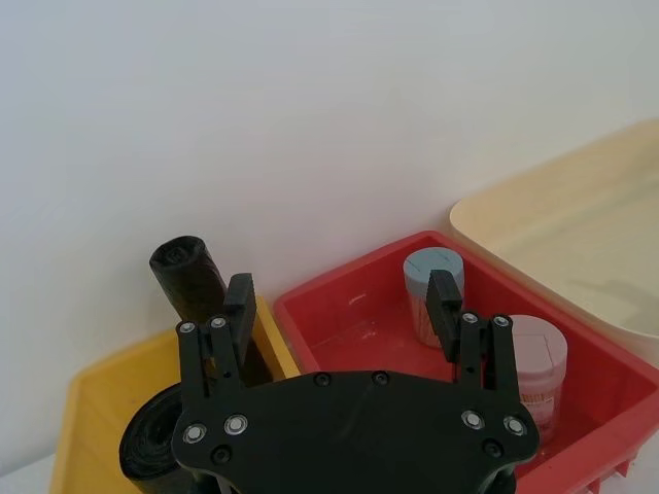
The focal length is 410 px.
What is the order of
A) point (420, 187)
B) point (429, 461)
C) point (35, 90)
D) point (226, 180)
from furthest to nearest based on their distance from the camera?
point (420, 187) > point (226, 180) > point (35, 90) > point (429, 461)

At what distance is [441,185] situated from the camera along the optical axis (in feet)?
1.409

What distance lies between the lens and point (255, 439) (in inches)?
3.98

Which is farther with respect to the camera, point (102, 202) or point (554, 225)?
point (554, 225)

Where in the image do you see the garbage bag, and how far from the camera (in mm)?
(149, 448), 159 mm

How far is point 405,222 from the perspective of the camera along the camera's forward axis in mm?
428

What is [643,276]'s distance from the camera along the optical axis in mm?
394

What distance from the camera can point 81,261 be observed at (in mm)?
310

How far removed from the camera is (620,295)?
14.95 inches

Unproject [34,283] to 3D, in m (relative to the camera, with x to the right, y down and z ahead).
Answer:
(-0.222, 0.026, 0.303)

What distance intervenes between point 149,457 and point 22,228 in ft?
0.714

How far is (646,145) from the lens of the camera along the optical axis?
50.5cm

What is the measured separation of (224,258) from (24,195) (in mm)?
151

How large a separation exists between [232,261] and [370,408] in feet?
0.897

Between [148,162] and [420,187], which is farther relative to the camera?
[420,187]

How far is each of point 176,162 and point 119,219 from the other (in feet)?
0.204

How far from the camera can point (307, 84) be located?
33.2 centimetres

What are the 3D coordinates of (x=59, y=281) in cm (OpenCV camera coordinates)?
(-20.8, 2.5, 31.0)
